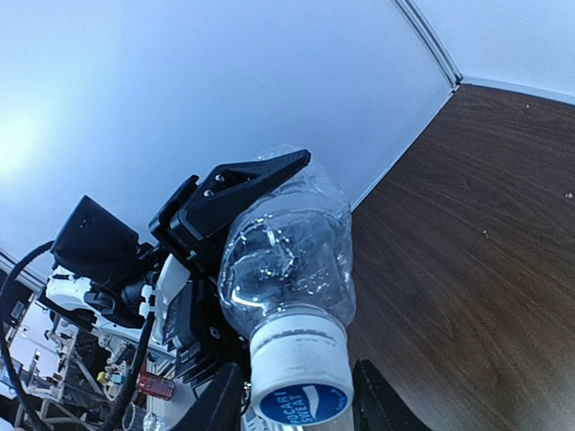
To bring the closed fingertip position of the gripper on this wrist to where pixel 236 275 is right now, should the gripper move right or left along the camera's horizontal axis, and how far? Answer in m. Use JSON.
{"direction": "left", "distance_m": 0.024}

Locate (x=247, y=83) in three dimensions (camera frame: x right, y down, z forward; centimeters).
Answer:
(-8.2, -24.0, 52.7)

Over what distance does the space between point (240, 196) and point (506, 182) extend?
1.399 ft

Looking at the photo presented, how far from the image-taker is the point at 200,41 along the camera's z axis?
1.540 ft

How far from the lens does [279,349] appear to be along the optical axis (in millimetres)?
81

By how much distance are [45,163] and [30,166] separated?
0.040m

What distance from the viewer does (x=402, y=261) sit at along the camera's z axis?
46.6 centimetres

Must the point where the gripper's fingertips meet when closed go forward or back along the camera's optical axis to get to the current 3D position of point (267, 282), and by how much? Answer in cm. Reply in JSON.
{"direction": "forward", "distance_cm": 1.9}

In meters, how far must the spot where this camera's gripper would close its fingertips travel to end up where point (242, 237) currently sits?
0.065

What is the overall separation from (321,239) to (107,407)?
12.323 ft

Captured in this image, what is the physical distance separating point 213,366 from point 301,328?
0.059 metres

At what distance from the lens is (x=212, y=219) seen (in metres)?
0.165

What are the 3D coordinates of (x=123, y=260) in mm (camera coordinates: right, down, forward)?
(-133, 37, 214)

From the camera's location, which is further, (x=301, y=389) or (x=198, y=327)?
(x=198, y=327)

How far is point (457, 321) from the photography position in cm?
34.1

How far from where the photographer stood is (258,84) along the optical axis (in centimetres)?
53.4

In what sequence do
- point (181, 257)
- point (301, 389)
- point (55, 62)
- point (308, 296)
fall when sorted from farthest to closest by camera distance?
point (55, 62)
point (181, 257)
point (308, 296)
point (301, 389)

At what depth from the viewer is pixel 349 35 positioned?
1.763 ft

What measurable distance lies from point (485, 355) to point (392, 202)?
0.336 metres

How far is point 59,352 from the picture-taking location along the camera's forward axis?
2511 millimetres

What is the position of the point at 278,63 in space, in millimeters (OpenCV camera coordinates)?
(-26, -283, 526)

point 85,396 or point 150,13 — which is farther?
point 85,396

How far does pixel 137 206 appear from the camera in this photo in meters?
0.557

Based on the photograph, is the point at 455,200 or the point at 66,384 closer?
the point at 455,200

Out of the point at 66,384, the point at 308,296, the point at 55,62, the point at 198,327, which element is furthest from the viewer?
the point at 66,384

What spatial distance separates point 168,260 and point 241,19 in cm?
48.2

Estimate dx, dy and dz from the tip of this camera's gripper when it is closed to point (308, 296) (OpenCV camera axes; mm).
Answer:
(4, -25, 13)
